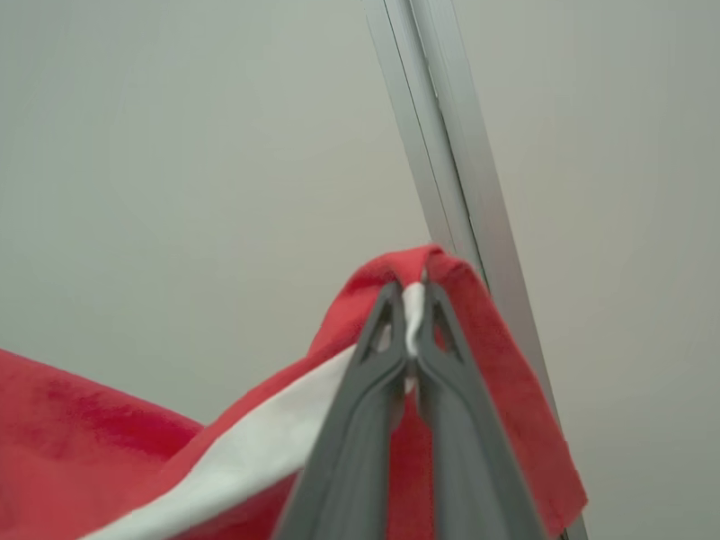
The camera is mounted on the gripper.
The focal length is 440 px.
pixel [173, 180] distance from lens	51.4 centimetres
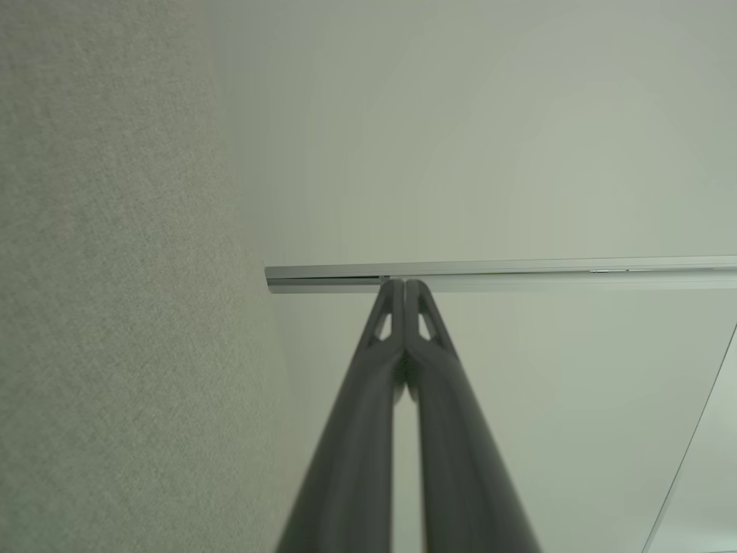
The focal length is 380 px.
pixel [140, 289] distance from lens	23.6 centimetres
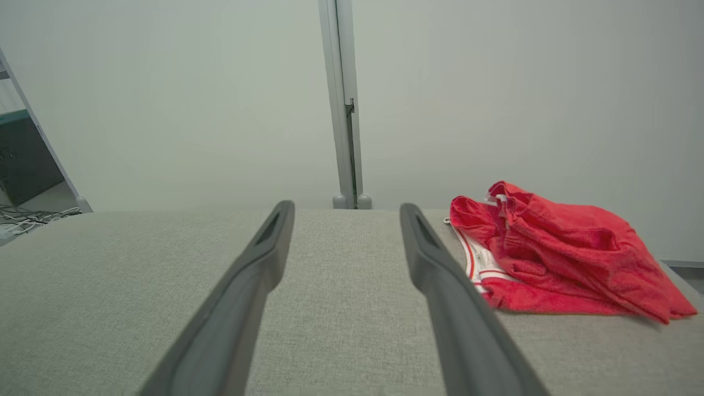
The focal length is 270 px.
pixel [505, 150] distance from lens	63.8 centimetres
